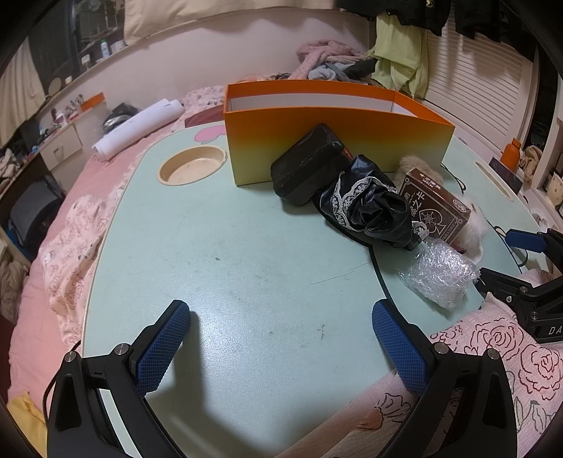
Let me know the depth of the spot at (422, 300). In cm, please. About 11.4 cm.
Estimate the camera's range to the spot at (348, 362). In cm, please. About 9.5 cm.
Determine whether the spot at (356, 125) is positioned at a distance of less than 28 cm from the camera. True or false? True.
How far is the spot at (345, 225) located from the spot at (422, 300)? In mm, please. About 72 mm.
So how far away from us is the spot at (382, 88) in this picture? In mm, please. About 228 mm.
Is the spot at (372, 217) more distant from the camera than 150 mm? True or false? False.
